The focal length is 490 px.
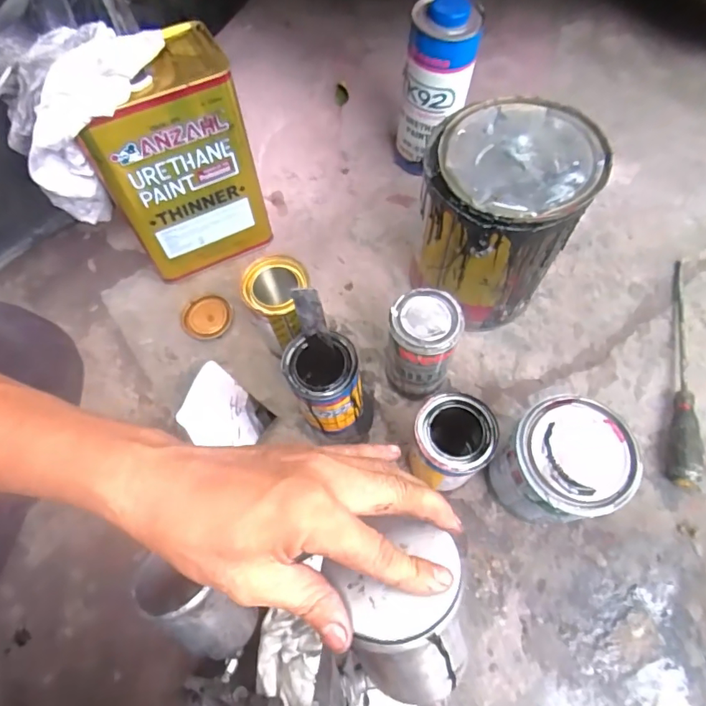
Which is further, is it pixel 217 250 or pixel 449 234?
pixel 217 250

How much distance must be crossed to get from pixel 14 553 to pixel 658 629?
0.68 m

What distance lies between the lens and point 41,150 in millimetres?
447

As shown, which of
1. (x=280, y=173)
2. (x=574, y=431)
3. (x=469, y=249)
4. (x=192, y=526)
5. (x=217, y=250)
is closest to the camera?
(x=192, y=526)

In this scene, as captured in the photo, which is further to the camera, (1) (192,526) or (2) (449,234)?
(2) (449,234)

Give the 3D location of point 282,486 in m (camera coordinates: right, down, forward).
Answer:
(-0.034, 0.064, 0.232)

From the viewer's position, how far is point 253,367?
24.15 inches

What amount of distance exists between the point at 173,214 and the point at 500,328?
1.380 feet

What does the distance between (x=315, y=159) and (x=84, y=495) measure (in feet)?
2.08

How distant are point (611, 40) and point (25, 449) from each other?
39.47 inches

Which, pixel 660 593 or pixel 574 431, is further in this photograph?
pixel 660 593

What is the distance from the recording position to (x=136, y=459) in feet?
0.80

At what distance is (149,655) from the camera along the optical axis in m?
0.48

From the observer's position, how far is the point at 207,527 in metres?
0.23

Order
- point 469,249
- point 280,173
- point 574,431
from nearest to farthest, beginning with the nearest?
point 574,431 < point 469,249 < point 280,173

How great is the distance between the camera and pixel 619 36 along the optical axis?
2.673 feet

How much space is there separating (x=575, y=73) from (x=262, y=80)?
51.3 centimetres

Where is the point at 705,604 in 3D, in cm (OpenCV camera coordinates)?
(35.2, 25.0, 48.5)

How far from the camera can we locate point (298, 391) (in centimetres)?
46.3

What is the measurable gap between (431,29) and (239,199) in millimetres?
292

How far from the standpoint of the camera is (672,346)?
59.7cm

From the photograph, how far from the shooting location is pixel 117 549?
1.740 ft

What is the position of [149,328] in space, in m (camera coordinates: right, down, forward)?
(-0.266, -0.032, 0.636)
